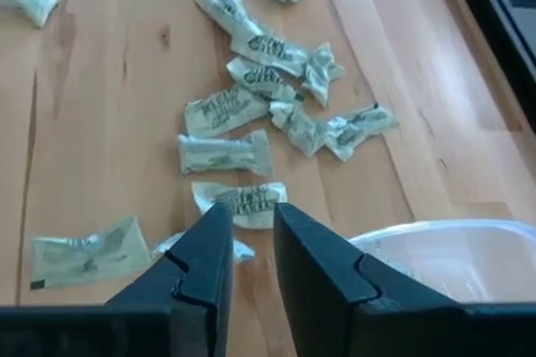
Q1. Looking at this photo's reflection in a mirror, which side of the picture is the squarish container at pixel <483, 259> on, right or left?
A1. left

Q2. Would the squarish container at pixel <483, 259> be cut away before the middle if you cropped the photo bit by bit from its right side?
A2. yes

